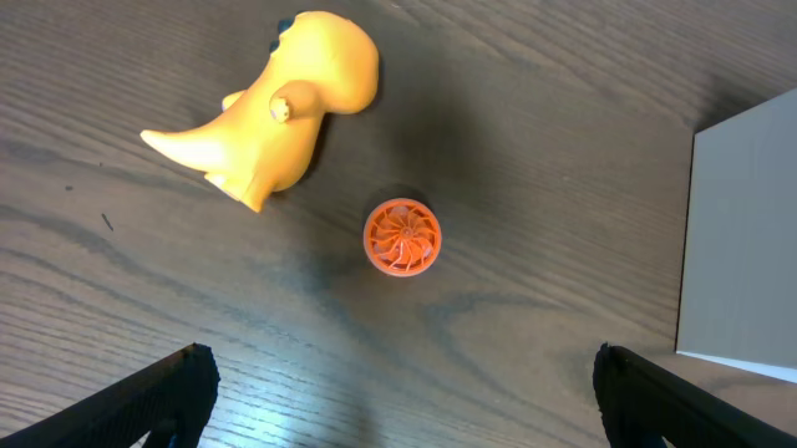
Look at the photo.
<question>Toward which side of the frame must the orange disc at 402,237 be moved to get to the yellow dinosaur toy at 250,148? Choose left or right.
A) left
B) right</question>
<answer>A) left</answer>
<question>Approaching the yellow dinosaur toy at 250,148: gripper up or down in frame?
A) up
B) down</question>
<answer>A) up</answer>
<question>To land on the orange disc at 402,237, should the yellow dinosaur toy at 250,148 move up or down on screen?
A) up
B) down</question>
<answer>B) down</answer>
